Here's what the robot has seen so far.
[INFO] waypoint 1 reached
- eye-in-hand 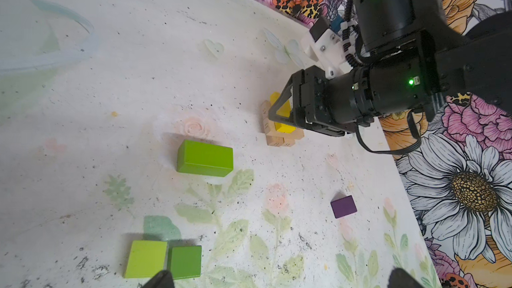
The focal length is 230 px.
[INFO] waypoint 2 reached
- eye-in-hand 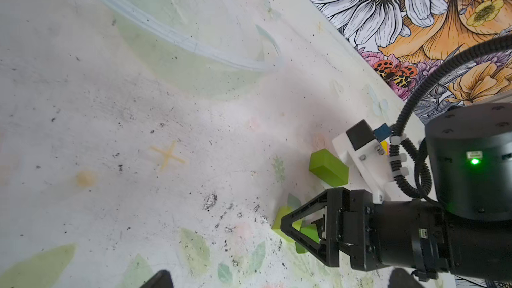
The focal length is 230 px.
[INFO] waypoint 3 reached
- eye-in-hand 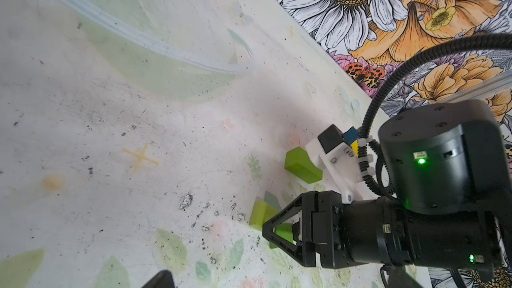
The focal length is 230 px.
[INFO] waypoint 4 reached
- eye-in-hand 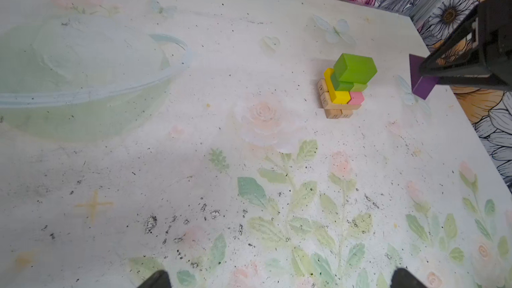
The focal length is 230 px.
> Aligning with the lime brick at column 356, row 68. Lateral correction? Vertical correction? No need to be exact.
121 mm to the right and 41 mm up
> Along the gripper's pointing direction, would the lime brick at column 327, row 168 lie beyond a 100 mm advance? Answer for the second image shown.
yes
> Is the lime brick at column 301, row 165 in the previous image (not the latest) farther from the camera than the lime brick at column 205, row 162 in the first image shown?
yes
